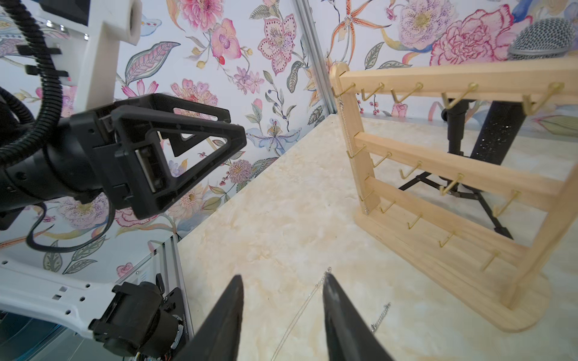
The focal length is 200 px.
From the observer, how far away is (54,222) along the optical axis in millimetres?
504

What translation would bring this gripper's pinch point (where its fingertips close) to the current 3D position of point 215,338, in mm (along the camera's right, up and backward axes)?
(-21, 4, 34)

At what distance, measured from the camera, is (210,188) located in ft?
2.259

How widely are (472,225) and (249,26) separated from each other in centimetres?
68.2

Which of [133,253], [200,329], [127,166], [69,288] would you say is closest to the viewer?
[200,329]

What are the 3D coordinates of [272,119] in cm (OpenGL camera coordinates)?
(-3.4, 18.3, -73.9)

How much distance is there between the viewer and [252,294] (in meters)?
0.400

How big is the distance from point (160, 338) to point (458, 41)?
783 mm

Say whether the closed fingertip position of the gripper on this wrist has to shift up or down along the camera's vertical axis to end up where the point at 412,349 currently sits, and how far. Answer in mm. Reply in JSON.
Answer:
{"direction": "down", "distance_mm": 159}

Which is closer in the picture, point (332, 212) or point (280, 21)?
point (332, 212)

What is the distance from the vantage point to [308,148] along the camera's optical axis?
2.288 feet

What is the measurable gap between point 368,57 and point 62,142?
68.5cm

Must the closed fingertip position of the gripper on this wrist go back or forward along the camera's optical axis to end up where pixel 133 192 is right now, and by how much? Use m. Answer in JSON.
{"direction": "forward", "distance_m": 0.023}

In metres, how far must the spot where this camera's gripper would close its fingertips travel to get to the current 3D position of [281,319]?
0.312

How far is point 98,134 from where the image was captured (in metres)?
0.114

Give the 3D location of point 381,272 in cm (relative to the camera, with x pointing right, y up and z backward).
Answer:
(16.4, -15.3, -33.4)

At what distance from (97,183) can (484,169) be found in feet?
1.057

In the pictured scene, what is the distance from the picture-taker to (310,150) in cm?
68.1

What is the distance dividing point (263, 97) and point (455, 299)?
0.656 meters

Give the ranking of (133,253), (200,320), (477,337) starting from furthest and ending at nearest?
(133,253)
(200,320)
(477,337)

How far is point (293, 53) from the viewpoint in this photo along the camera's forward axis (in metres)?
0.707

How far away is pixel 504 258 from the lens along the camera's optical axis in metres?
0.219

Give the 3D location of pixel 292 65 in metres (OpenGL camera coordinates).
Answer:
(0.036, 0.355, -0.717)

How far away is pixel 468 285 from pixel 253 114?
0.639m

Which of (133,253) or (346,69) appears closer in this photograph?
(346,69)

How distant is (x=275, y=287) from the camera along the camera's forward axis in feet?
1.286

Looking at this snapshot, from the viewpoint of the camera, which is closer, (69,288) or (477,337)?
(477,337)
